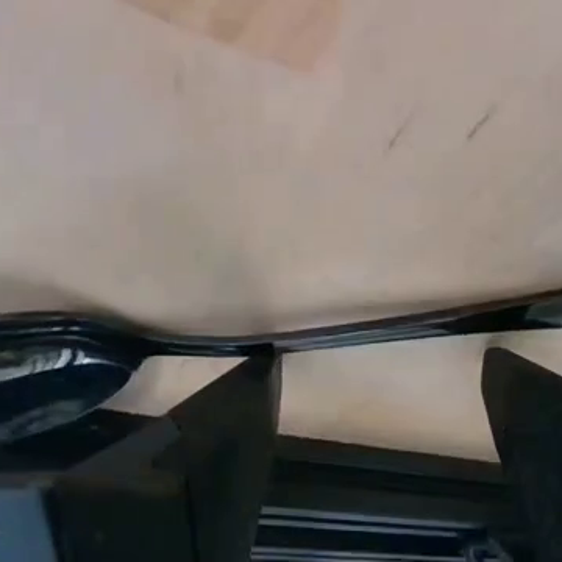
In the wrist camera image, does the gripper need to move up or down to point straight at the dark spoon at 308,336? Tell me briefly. Up, in its own frame.
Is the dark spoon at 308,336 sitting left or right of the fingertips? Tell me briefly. Left!
